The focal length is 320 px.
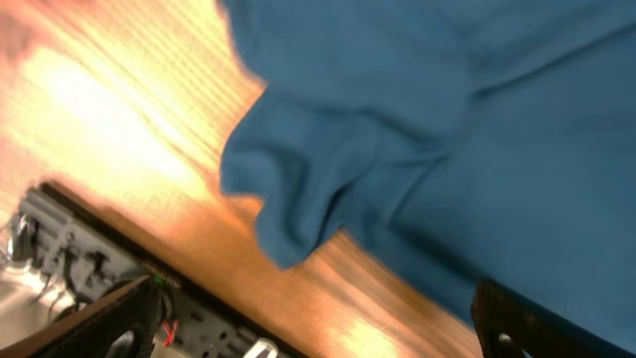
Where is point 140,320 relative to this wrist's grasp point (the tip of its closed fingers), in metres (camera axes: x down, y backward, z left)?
(0.004, 0.010, 0.047)

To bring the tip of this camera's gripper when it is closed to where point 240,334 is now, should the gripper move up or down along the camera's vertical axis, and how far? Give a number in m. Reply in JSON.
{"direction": "down", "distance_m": 0.125}

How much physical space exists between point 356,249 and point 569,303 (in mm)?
236

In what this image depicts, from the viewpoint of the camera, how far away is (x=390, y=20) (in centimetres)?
26.3

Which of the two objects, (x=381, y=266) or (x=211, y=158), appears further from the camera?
(x=381, y=266)

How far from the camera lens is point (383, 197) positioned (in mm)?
310

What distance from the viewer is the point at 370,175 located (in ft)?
0.999

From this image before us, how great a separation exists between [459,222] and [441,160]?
0.067 m

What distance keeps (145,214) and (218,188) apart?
0.278 feet

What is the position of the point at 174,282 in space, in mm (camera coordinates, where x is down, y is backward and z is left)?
(103, -320, 144)

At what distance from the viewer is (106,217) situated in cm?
33.2

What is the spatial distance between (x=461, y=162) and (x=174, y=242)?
0.977ft

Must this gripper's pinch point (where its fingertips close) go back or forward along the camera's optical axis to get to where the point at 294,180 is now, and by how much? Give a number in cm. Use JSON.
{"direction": "forward", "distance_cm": 20.9}

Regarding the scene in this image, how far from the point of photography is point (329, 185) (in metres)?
0.306

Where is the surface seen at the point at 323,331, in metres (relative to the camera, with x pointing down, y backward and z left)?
(0.172, -0.365, -0.005)

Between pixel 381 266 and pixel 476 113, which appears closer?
pixel 476 113

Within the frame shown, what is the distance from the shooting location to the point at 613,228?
1.017ft

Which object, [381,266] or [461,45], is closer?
[461,45]

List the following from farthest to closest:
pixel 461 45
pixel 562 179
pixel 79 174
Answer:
pixel 79 174 → pixel 562 179 → pixel 461 45

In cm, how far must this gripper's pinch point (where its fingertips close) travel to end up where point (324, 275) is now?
25.5

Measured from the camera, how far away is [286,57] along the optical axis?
275 mm

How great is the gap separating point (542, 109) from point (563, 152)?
4.7cm

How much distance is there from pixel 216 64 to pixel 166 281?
0.701 ft

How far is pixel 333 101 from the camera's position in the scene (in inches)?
11.22

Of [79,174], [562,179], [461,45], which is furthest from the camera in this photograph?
[79,174]

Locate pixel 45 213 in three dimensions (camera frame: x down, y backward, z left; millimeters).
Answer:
(33, -313, 268)

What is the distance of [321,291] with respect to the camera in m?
0.348
